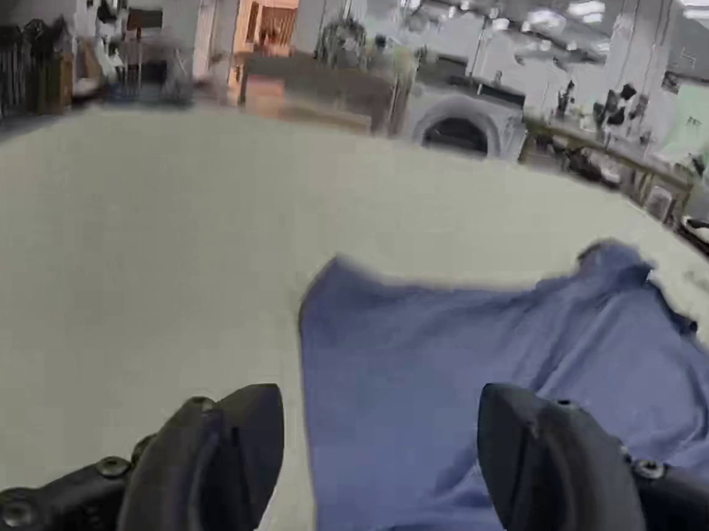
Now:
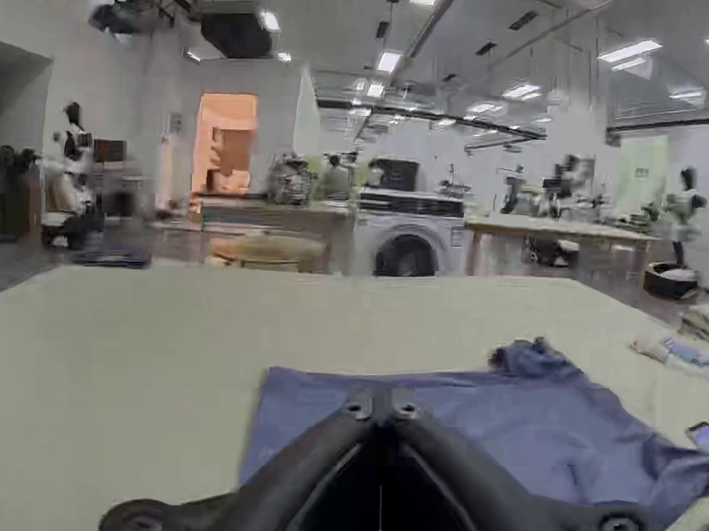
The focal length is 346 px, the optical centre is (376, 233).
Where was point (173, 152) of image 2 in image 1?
[213, 20]
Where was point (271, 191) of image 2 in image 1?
[322, 51]
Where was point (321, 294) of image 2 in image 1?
[377, 152]
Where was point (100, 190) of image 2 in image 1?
[134, 59]
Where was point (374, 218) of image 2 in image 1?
[430, 91]
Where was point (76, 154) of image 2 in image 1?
[111, 19]
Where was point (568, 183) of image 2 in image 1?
[621, 111]
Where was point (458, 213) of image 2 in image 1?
[518, 103]
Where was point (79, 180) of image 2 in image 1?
[112, 48]
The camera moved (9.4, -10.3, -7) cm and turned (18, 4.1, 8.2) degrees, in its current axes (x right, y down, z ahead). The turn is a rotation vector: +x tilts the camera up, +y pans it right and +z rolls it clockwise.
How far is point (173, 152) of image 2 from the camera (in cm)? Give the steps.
Match in image 1: (213, 20)
Lens distortion: too large to triangulate
Estimated depth: about 582.0 cm
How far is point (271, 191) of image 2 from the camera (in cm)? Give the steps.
Match in image 1: (322, 51)
Lens distortion: too large to triangulate
Estimated depth: about 194.1 cm
